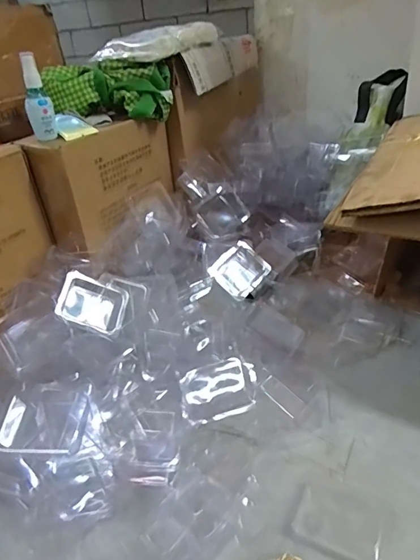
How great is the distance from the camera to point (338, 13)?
0.909m

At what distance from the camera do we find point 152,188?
83.8 centimetres

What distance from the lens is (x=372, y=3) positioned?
86.7 centimetres

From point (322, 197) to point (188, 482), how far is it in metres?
0.626

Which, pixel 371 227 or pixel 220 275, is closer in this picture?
pixel 371 227

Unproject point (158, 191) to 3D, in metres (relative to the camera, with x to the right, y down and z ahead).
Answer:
(-0.104, -0.178, 0.851)

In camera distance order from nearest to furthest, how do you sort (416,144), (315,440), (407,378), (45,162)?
(315,440)
(407,378)
(416,144)
(45,162)

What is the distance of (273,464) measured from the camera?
451mm

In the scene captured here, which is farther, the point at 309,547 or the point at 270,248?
the point at 270,248

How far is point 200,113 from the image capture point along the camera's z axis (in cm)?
89.0

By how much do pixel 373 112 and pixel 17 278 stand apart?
747mm

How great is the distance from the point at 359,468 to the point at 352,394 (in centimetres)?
10.4

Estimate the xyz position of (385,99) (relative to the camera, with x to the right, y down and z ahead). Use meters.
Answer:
(0.353, -0.364, 0.851)

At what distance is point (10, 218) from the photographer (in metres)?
0.647

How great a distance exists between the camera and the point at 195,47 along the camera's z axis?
805 mm

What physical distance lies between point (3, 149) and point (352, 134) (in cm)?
66.8

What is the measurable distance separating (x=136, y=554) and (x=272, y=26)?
1.080 meters

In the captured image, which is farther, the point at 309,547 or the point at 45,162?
the point at 45,162

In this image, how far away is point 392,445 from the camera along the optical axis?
45.4 centimetres

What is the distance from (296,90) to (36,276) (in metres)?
0.741

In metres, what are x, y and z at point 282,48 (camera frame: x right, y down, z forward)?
(0.170, -0.545, 0.998)

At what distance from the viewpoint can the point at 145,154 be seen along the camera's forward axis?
811mm

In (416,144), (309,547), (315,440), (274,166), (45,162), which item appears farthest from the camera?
(274,166)
